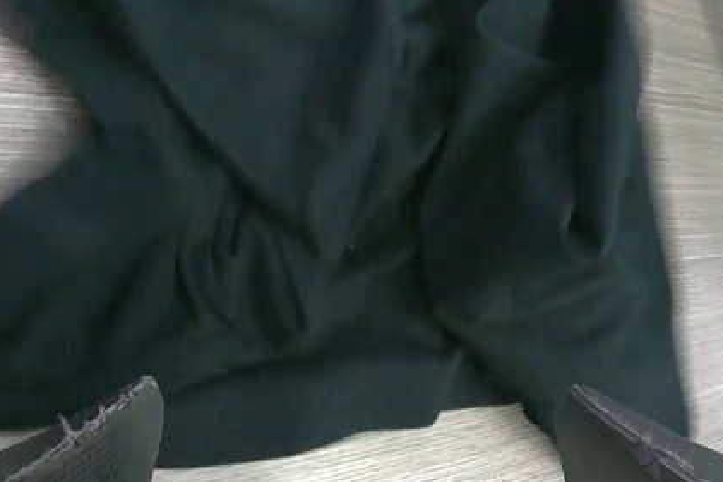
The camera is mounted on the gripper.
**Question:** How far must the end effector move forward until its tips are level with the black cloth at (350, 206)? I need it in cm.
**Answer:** About 13.3 cm, forward only.

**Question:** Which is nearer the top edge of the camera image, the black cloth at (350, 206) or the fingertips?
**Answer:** The black cloth at (350, 206) is nearer the top of the camera image than the fingertips.

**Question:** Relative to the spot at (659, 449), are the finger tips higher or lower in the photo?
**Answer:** The finger tips are higher in the photo.

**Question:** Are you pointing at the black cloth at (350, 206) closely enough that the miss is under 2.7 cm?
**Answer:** Nope

